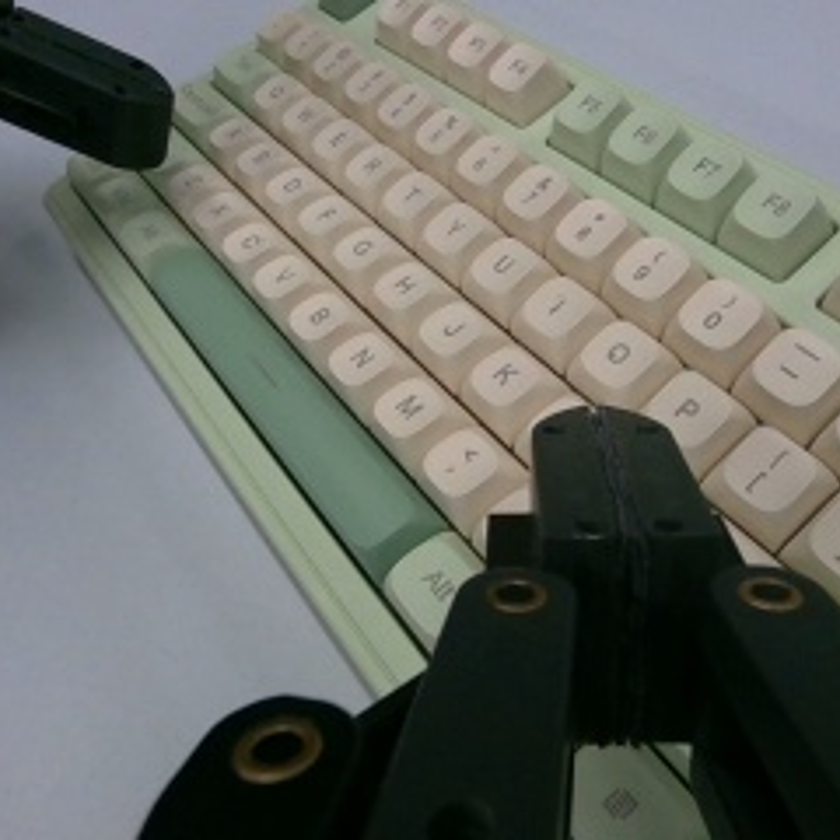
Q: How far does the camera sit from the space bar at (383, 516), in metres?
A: 0.148
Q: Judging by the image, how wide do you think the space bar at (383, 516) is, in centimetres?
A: 1.8
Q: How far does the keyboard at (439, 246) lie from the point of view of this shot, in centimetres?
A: 18.2
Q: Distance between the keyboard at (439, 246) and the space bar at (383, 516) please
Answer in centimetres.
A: 6.9
